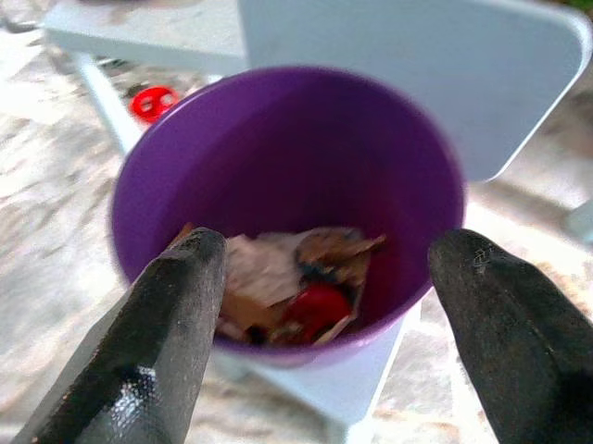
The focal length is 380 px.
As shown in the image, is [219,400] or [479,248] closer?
[479,248]

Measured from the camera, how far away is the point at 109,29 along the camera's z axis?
721 millimetres

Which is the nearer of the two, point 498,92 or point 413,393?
point 498,92

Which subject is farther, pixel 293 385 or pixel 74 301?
pixel 74 301

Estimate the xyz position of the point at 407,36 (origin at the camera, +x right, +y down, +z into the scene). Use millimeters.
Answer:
(118, -192, 396)

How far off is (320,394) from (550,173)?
871 millimetres

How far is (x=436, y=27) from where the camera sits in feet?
1.233

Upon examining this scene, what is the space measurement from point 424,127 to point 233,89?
7.32 inches

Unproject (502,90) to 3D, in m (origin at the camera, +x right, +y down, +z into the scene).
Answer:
(0.213, -0.132, 0.385)

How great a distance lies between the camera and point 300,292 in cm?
46.1

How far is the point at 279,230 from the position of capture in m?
0.521

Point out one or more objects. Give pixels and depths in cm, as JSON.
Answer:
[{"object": "red scrap", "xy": [315, 308], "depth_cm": 44.0}]

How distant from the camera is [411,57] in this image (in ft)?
1.343

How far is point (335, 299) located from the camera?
0.443 meters

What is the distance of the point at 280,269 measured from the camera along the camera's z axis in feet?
1.592

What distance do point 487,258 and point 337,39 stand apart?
421mm

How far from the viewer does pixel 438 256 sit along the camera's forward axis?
9.8 centimetres

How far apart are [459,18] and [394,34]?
6.6 cm
